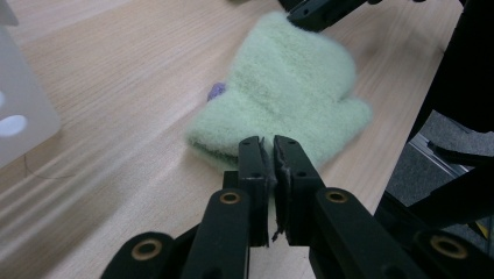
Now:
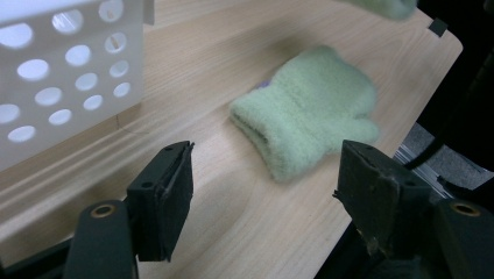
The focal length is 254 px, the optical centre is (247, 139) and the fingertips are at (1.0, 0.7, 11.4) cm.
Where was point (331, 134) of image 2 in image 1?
[319, 140]
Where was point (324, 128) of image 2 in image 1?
[309, 135]
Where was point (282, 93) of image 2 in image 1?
[247, 100]
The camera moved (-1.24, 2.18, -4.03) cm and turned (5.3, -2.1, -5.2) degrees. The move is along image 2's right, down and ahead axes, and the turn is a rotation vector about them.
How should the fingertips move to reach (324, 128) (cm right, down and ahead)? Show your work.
In image 1: (309, 135)
Lens distortion: small
With the camera's turn undone = (309, 135) rotated by (-5.3, 2.1, 5.2) degrees = (318, 165)
Disparity in y = 165 - 128 = 37 px
Pixels from centre = 165 - 139 = 26 px
Depth = (focal length * move down - pixels from centre * move ahead) / disparity = (254 * 2.18 - 26 * (-4.03)) / 37 = (553.72 - (-104.78)) / 37 = 658.5 / 37 = 17.8 cm
Right of the camera = (x - centre x) * depth / focal length = (324 - 247) * 17.8 / 254 = 5.4 cm
Down from the camera = (y - centre y) * depth / focal length = (128 - 139) * 17.8 / 254 = -0.8 cm
Offset = (right, down, depth) - fingertips = (5.4, -0.8, 17.8) - (1.0, 0.7, 11.4) = (4.4, -1.5, 6.4) cm
Between the fingers? no
